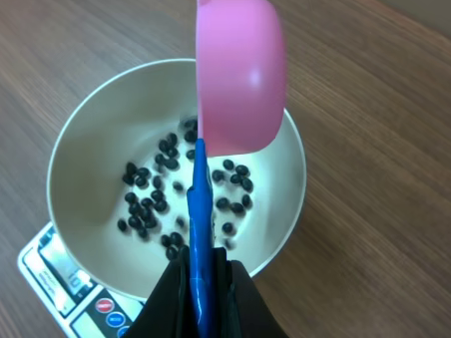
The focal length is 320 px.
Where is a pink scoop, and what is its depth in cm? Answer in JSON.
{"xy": [241, 64], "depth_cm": 11.8}
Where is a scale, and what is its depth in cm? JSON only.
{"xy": [95, 313], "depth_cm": 25.6}
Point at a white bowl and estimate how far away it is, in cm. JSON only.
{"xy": [135, 109], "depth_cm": 26.1}
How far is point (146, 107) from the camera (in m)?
0.265
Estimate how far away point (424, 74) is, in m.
0.338
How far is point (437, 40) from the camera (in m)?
0.352
